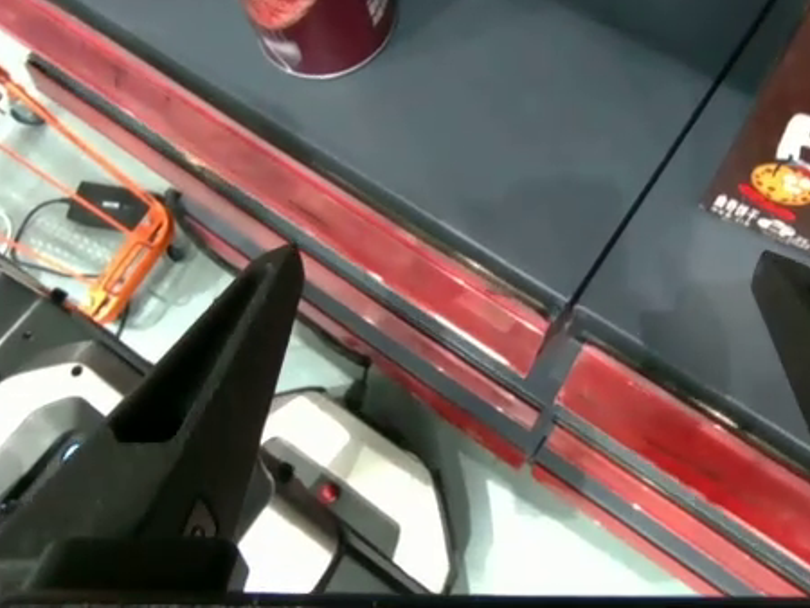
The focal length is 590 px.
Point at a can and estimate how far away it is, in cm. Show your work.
Position in the image: (319, 4)
Endpoints: (249, 19), (393, 19)
Apparent size = 393 - 249 = 144 px
Physical size ≈ 6.1 cm
Depth = focal length · physical size / apparent size = 590 · 6.1 / 144 = 25.0 cm
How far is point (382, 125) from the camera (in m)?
0.26
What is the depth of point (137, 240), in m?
1.18
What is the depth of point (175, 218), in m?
1.19
